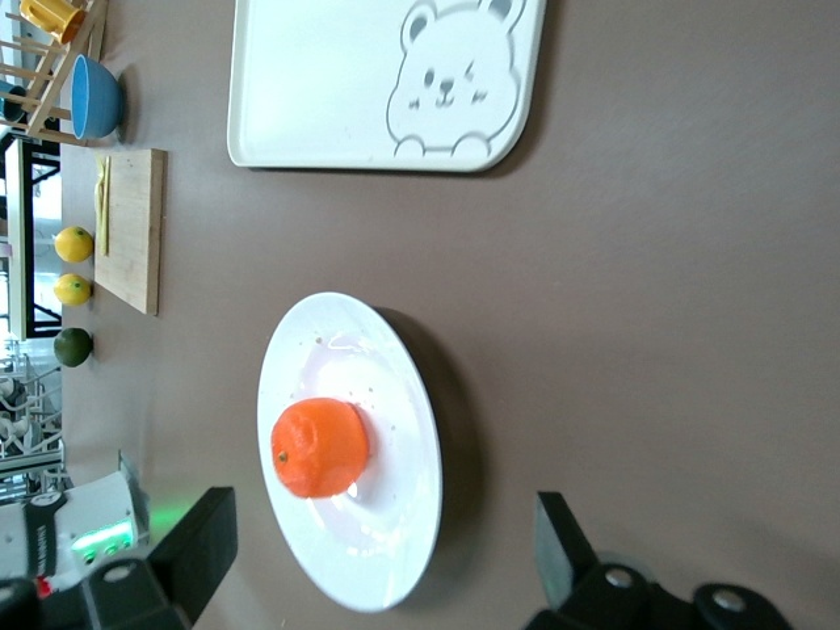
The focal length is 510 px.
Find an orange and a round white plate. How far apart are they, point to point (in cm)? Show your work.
Orange: pixel (319, 440), depth ≈ 34.9 cm
Round white plate: pixel (362, 541), depth ≈ 38.0 cm
Difference in the image plane ≈ 8.7 cm
Depth difference = 38.0 - 34.9 = 3.1 cm
Distance = sqrt(difference in the image plane^2 + depth difference^2) = sqrt(8.7^2 + 3.1^2) = 9.2 cm
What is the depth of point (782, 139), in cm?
19.8
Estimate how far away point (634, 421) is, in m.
0.24
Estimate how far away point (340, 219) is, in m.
0.41
